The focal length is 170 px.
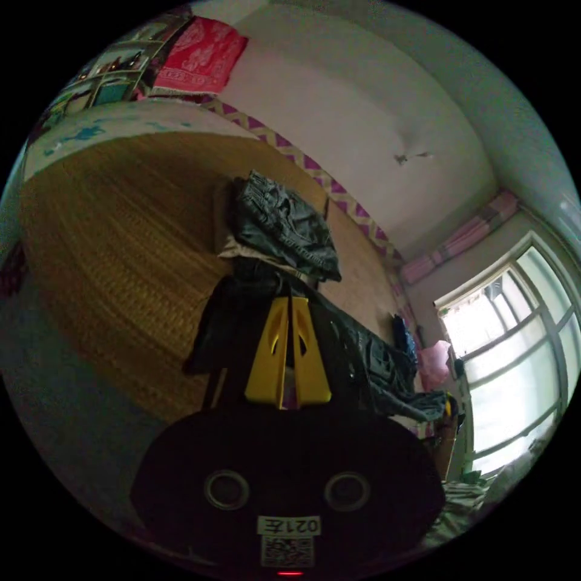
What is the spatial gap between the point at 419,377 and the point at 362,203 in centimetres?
216.6

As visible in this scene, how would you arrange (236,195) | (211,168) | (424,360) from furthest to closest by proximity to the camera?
1. (424,360)
2. (211,168)
3. (236,195)

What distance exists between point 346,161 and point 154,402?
8.294ft

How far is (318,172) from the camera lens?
72.03 inches

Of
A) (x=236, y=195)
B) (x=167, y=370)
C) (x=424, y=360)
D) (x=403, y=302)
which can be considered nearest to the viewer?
(x=167, y=370)

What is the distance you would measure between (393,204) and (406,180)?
39.2 centimetres

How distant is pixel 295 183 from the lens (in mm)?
1316

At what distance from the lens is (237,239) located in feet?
1.424

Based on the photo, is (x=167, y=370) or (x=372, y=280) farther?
(x=372, y=280)

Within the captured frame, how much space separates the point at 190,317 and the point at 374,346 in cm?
82.8

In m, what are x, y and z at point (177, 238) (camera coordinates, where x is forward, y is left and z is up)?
(0.389, 0.314, 0.158)

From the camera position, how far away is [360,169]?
1694 millimetres

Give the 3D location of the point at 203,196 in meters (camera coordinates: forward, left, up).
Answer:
(0.518, 0.333, 0.371)

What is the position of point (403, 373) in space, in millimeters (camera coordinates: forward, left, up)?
(870, -689, -473)

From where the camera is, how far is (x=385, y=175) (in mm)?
1670

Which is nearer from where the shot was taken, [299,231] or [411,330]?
[299,231]

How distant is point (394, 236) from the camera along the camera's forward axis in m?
2.253

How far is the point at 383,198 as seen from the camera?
189.2cm

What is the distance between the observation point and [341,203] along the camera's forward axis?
6.782 ft

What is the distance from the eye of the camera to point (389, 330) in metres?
1.080

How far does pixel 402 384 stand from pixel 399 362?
14.6 centimetres

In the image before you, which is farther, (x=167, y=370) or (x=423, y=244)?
(x=423, y=244)

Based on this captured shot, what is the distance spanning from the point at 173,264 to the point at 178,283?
2.17 inches
